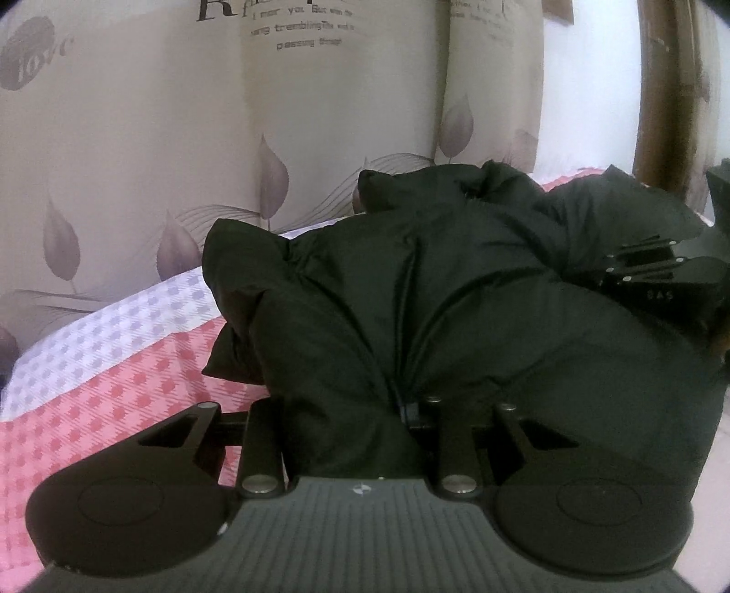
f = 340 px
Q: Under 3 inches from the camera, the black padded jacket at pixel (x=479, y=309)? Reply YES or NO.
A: NO
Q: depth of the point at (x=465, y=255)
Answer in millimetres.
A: 201
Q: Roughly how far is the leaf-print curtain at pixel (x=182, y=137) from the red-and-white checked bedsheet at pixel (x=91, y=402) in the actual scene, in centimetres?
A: 26.5
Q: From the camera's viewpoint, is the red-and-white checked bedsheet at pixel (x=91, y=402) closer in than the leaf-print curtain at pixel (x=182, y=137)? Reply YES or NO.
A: YES
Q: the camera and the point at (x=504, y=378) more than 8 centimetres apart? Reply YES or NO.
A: YES
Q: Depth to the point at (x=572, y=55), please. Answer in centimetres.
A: 43.2
